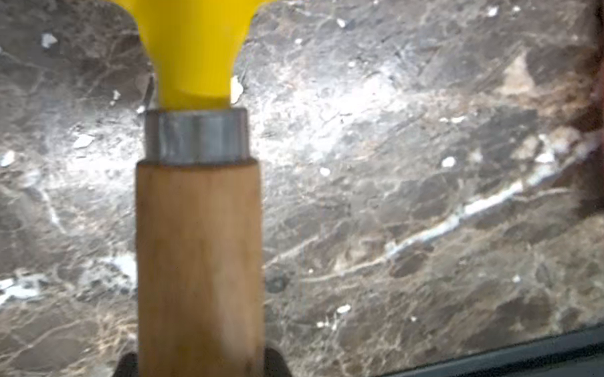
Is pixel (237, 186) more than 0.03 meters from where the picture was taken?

yes

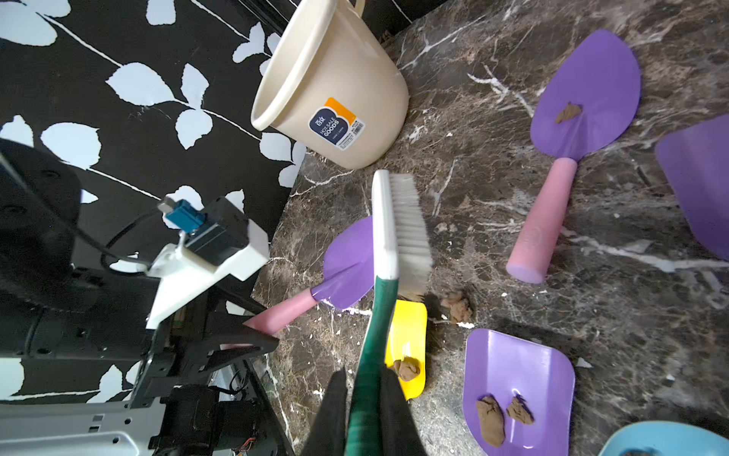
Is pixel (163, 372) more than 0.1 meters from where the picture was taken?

yes

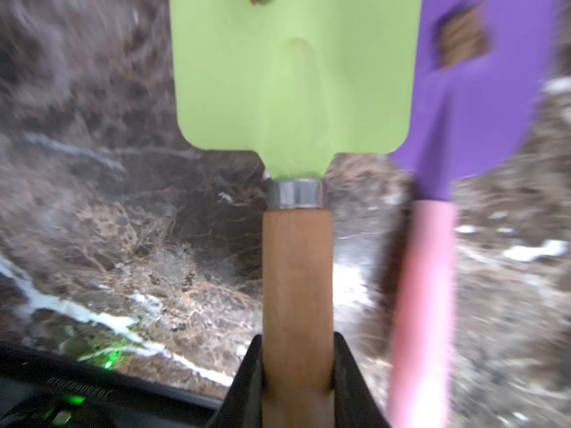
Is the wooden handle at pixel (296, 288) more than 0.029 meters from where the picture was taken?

yes

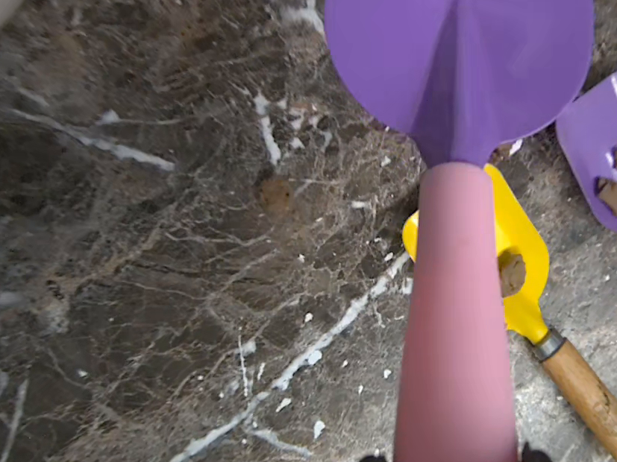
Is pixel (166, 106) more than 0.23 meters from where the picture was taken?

yes

